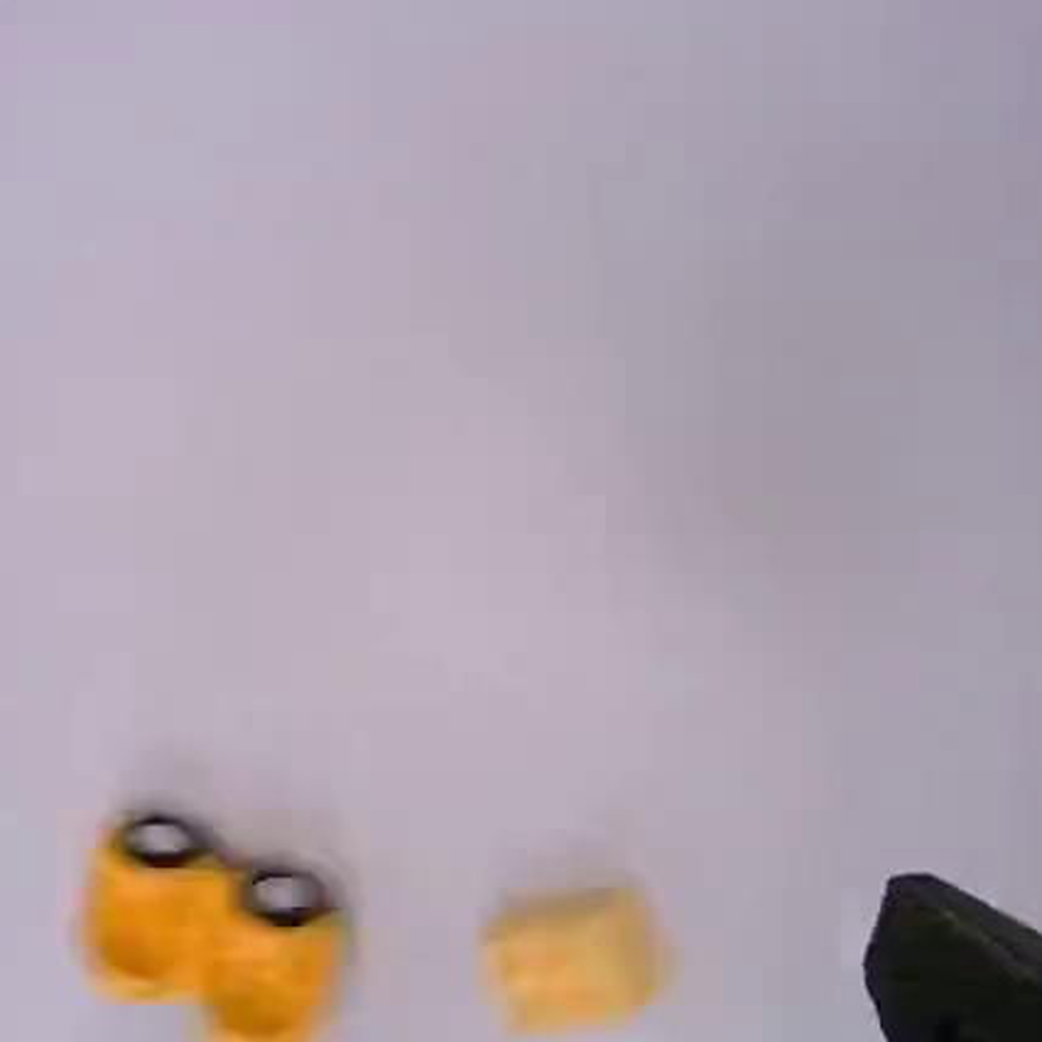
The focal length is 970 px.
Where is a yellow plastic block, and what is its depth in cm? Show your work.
Position in the image: (574, 959)
Edge pixels: (485, 975), (659, 946)
Span in the image = √((659 − 485)² + (975 − 946)²) = 176 px
True span ≈ 5.4 cm
Distance = focal length × true span / span in the image = 970 × 5.4 / 176 = 29.8 cm
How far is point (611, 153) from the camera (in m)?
0.249
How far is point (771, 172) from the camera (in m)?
0.238
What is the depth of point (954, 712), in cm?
25.2
